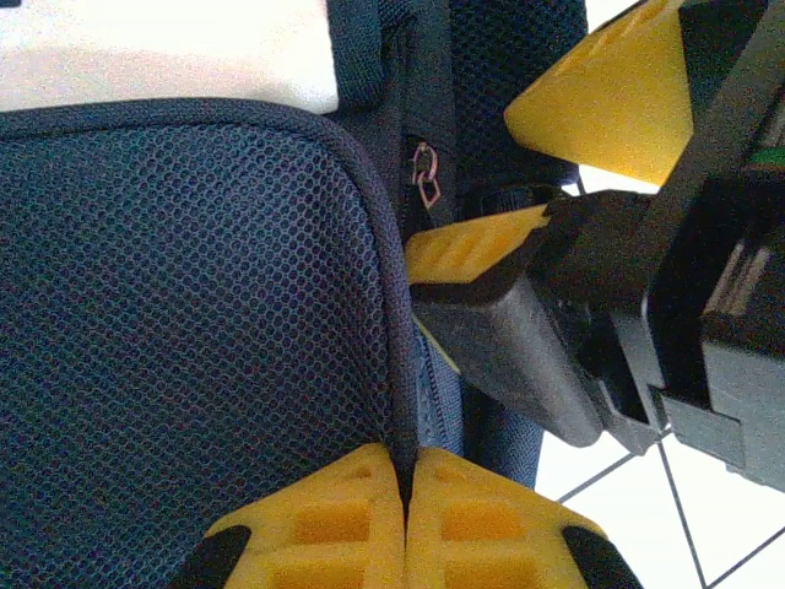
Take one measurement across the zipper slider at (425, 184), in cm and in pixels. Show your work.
Real span ≈ 1.9 cm
Endpoints: (421, 141), (428, 208)
Apparent span = √((428 - 421)² + (208 - 141)²) = 67 px
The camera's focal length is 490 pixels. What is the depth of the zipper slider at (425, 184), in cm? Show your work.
Depth = focal length · real span / apparent span = 490 · 1.9 / 67 = 13.9 cm
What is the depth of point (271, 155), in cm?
10.4
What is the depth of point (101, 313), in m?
0.105
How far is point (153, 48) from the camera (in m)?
0.119
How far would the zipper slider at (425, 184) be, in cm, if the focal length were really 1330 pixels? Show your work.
Depth = focal length · real span / apparent span = 1330 · 1.9 / 67 = 37.7 cm
